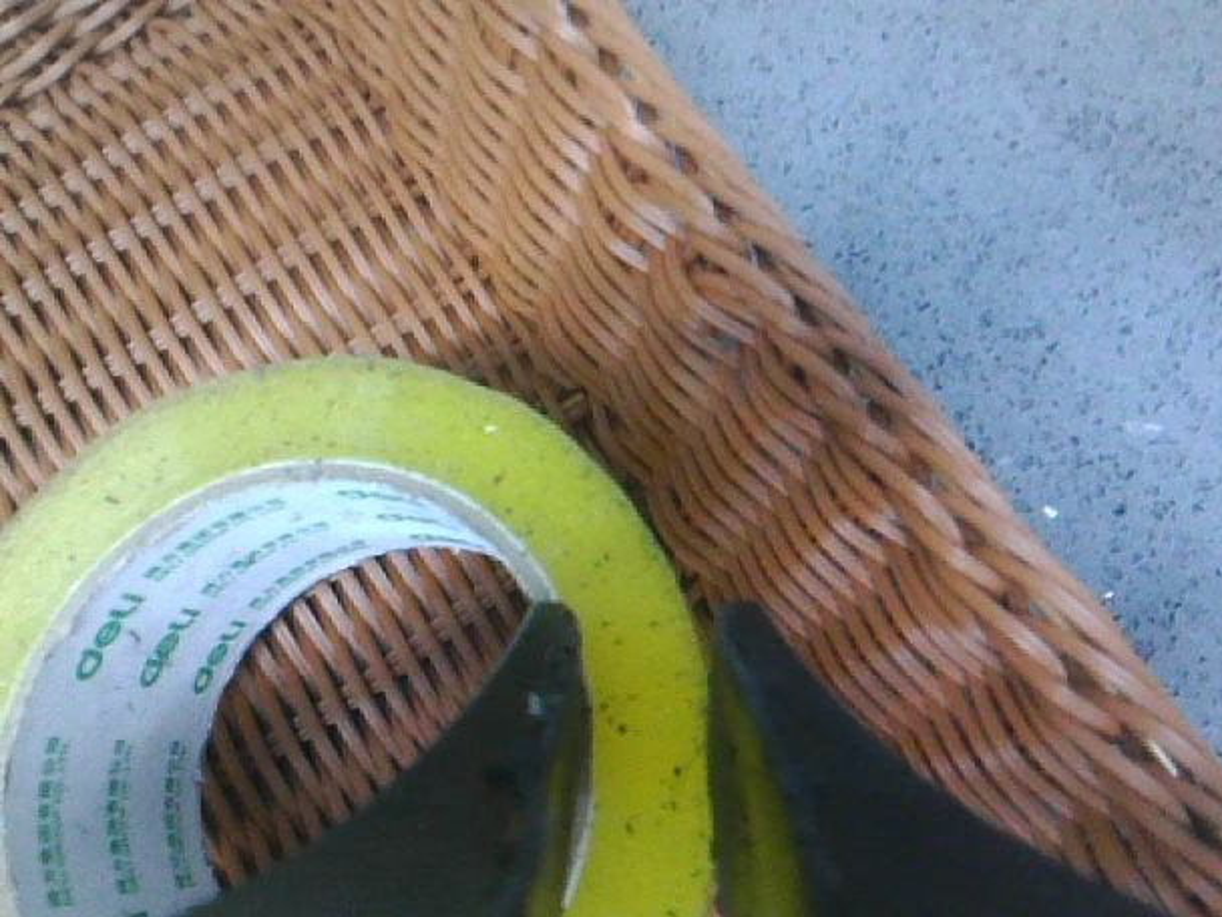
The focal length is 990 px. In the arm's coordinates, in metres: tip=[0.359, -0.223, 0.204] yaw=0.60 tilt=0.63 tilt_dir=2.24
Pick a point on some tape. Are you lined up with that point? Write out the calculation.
Tape: at (248, 487)
Going straight down, the gripper lands at: (641, 724)
Error right in the picture: about -0.050 m
Error up in the picture: about 0.027 m
Picture right, in the arm's axes = (cos(yaw), sin(yaw)) = (cos(0.60), sin(0.60)) = (0.825, 0.565)
Picture up, in the arm's axes = (-sin(yaw), cos(yaw)) = (-0.565, 0.825)
Move = error right * picture right + error up * picture up = -0.050 * (0.825, 0.565) + 0.027 * (-0.565, 0.825) = (-0.057, -0.006) m
Goal = tip + move = (0.359, -0.223) + (-0.057, -0.006) = (0.302, -0.229) m
Distance to move = sqrt((-0.057)^2 + (-0.006)^2) = 0.057 m
Lined up (within 0.02 m)? 0.057 >= 0.02, so no
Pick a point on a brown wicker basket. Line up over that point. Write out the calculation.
Brown wicker basket: at (479, 190)
Going straight down, the gripper lands at: (641, 724)
Error right in the picture: about -0.037 m
Error up in the picture: about 0.104 m
Picture right, in the arm's axes = (cos(yaw), sin(yaw)) = (cos(0.60), sin(0.60)) = (0.825, 0.565)
Picture up, in the arm's axes = (-sin(yaw), cos(yaw)) = (-0.565, 0.825)
Move = error right * picture right + error up * picture up = -0.037 * (0.825, 0.565) + 0.104 * (-0.565, 0.825) = (-0.089, 0.065) m
Goal = tip + move = (0.359, -0.223) + (-0.089, 0.065) = (0.270, -0.158) m
Distance to move = sqrt((-0.089)^2 + 0.065^2) = 0.110 m
Already lined up (within 0.02 m)? 0.110 >= 0.02, so no
